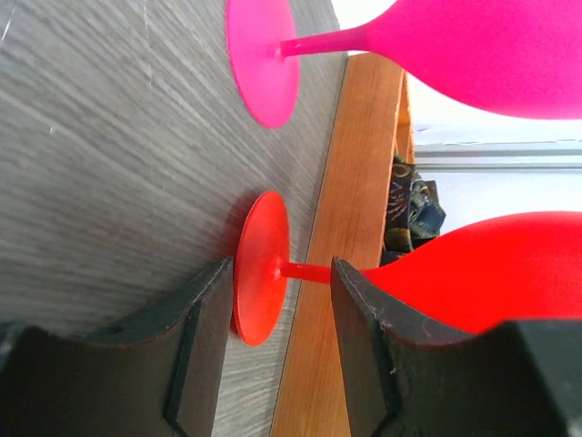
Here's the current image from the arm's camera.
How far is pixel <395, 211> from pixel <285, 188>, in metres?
Looks like 0.086m.
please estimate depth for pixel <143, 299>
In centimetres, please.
It's roughly 11.2cm from the lens.
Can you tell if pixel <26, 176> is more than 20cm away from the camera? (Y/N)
N
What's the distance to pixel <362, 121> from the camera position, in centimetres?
Depth: 27.7cm.
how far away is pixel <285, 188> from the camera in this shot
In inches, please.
8.1in, roughly.
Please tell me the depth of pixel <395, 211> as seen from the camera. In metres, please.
Its depth is about 0.246m.
